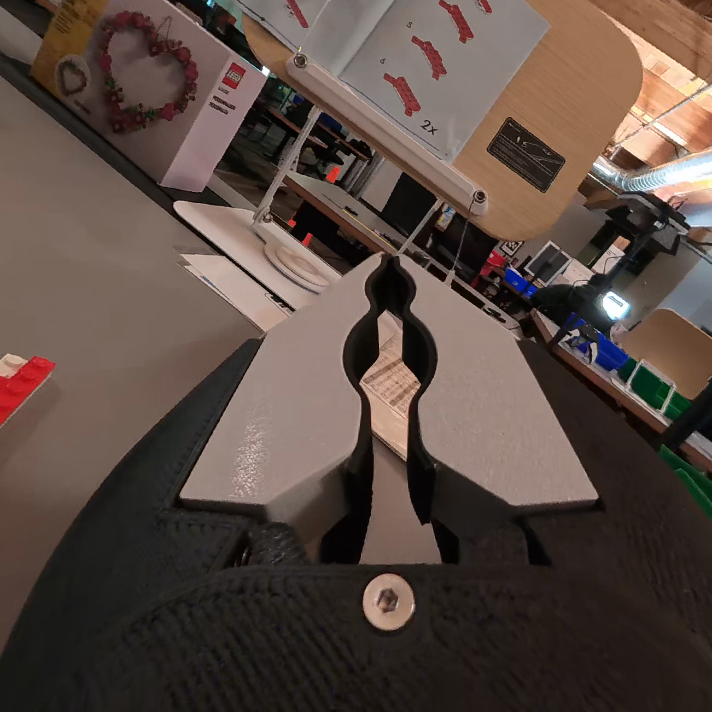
1. how far between pixel column 27, row 404 and pixel column 522, row 125
I need it in centimetres. Leave out the unit.
41.0
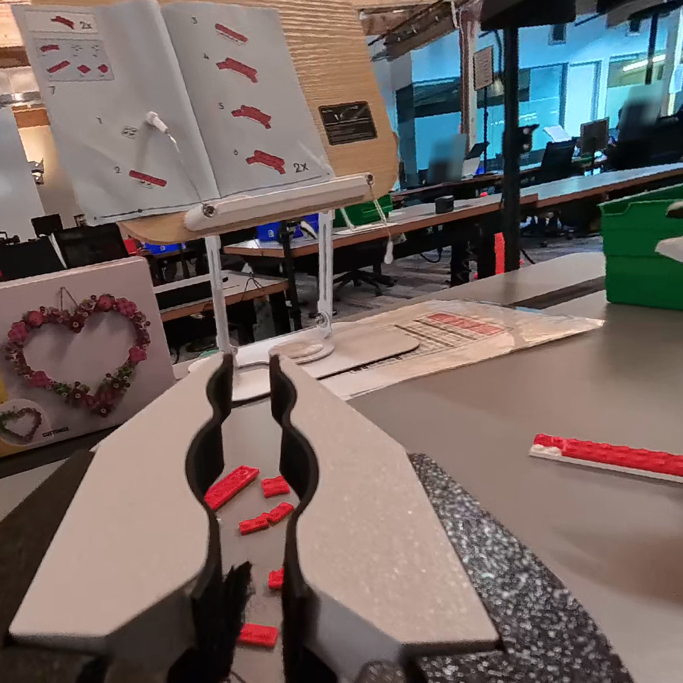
2. how far between pixel column 438, row 317 and pixel column 145, row 44
I need it in centimetres. Leave out the unit.
41.1
